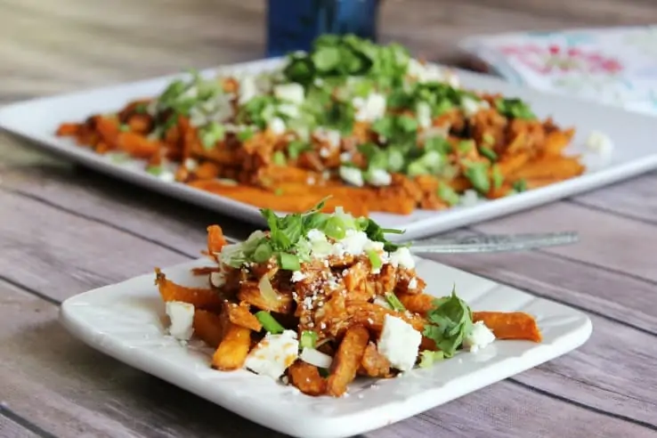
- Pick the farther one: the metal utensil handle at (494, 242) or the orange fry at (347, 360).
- the metal utensil handle
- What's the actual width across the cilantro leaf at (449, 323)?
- around 0.7 inches
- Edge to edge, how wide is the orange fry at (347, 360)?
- around 0.4 inches
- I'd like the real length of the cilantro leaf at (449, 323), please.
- around 1.1 inches
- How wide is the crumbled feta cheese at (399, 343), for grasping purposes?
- around 0.7 inches
